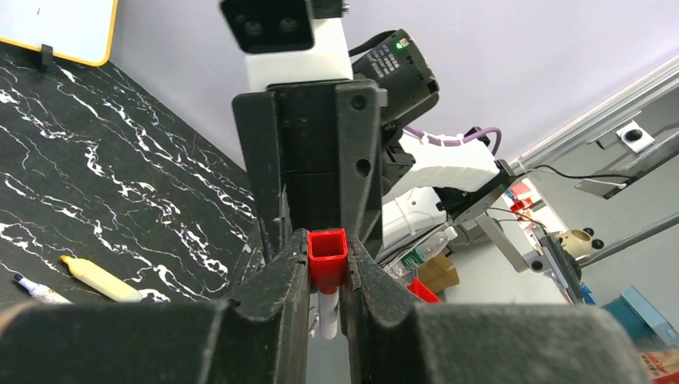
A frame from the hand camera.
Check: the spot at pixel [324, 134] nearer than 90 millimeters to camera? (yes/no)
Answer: No
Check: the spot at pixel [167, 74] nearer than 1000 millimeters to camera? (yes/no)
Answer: Yes
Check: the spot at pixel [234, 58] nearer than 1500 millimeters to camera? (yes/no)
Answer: Yes
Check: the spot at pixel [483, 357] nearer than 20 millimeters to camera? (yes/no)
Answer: No
